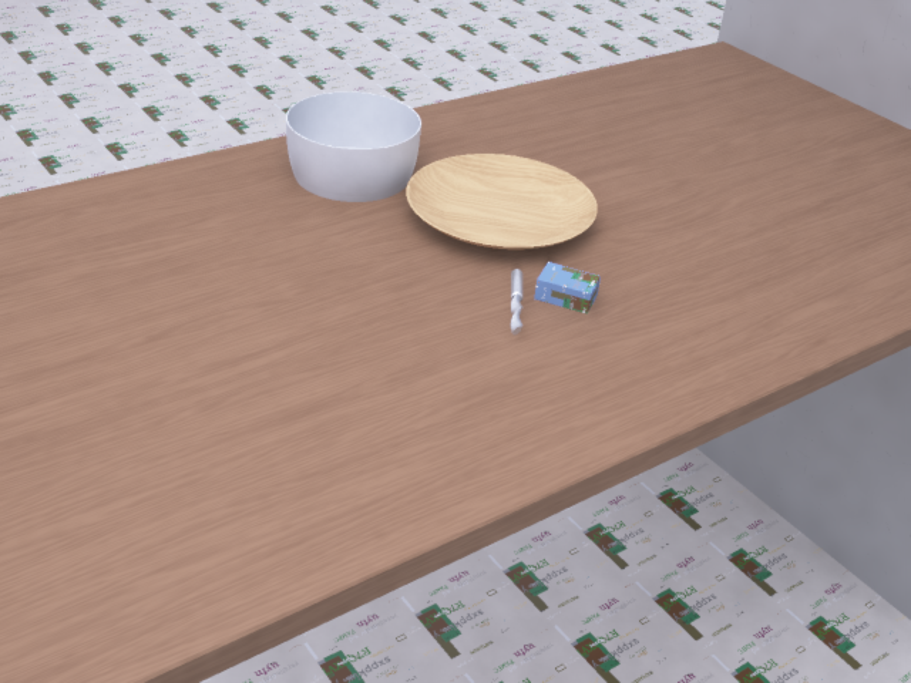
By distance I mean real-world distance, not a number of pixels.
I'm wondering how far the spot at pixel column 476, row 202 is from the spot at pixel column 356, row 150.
around 15.3 cm

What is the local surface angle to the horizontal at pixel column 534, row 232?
around 1°

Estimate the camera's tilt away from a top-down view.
around 54°

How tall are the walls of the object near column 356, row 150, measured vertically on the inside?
around 6.7 cm

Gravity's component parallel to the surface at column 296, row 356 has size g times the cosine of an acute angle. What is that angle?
around 90°

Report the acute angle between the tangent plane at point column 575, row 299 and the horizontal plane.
around 90°

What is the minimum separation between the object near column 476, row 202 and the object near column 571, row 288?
around 2.8 cm

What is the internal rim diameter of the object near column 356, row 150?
around 14.9 cm

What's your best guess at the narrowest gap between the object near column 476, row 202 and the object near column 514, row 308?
around 2.4 cm

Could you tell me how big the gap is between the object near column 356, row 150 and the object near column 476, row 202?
around 0.9 cm

